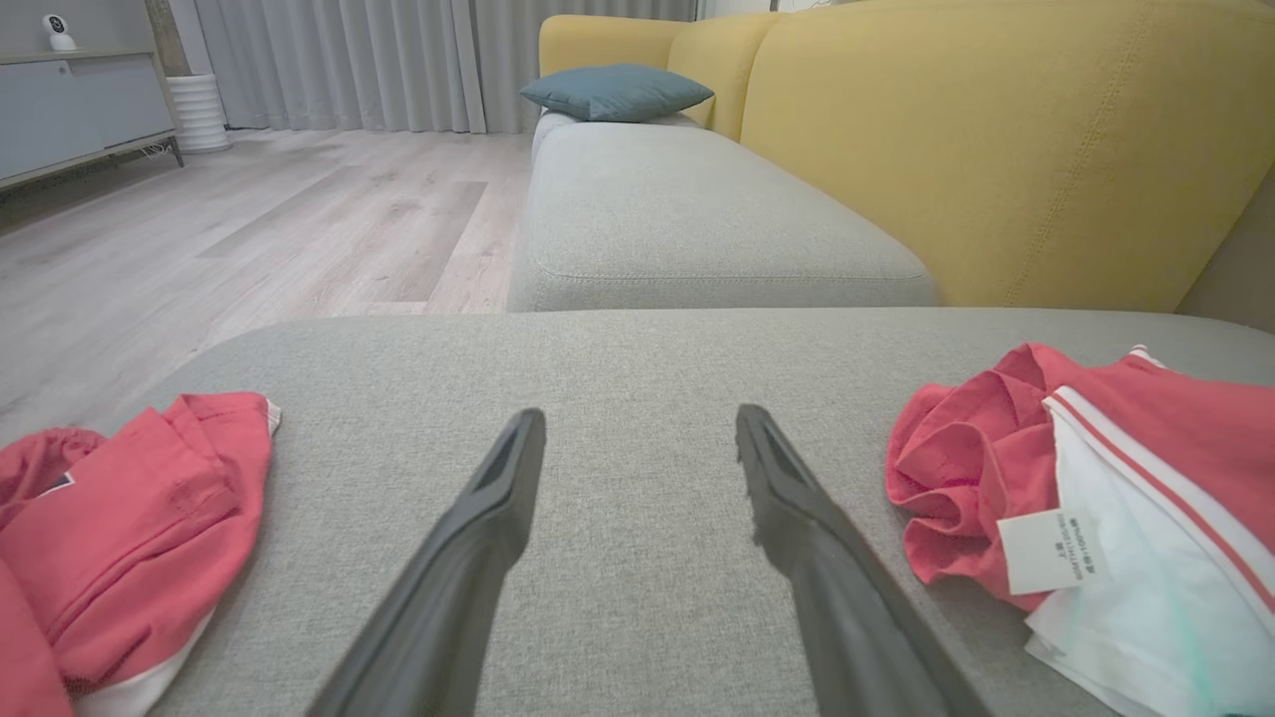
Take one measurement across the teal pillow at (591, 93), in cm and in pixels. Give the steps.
Actual size ≈ 66.4 cm
Endpoints: (520, 93), (713, 93)
Size in the image = 713 - 520 = 193 px
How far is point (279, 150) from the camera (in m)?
2.564
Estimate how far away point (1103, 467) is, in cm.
19.0
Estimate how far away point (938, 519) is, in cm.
20.4
